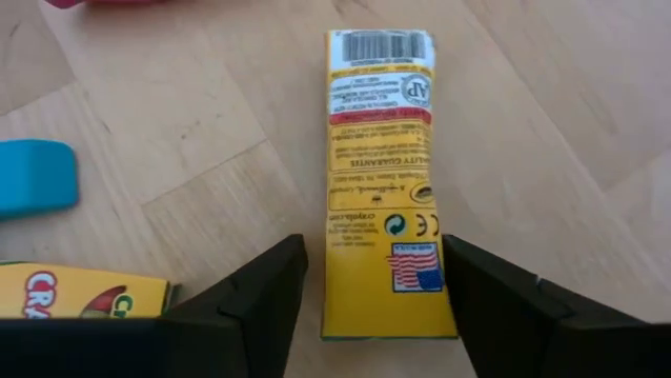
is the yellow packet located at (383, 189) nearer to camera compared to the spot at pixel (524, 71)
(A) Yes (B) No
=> (A)
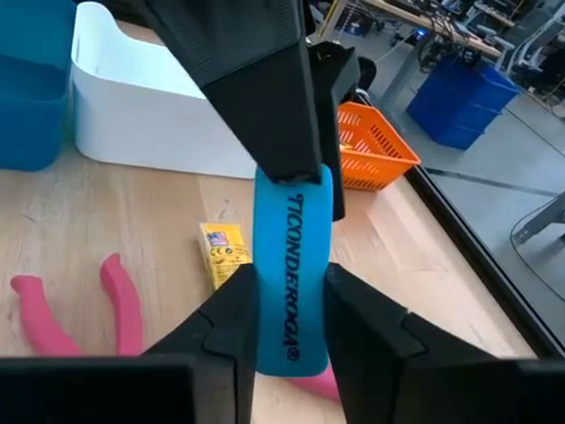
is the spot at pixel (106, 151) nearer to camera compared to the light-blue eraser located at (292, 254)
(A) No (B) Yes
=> (A)
